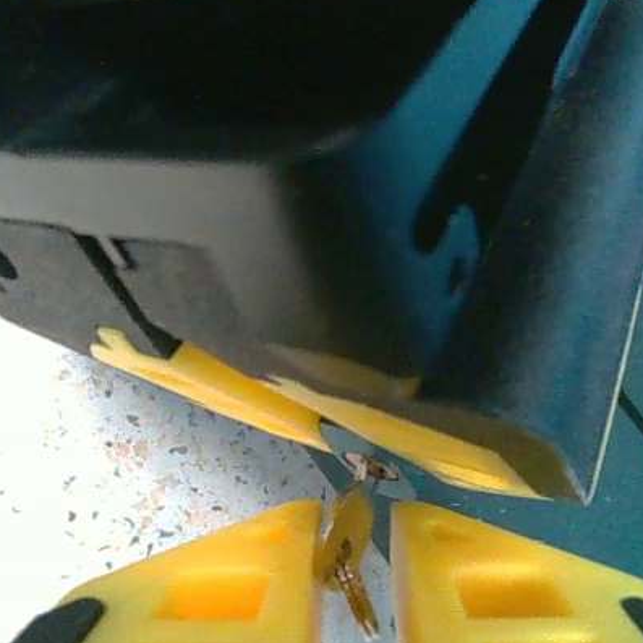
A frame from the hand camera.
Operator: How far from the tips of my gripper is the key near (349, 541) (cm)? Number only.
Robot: 0.2
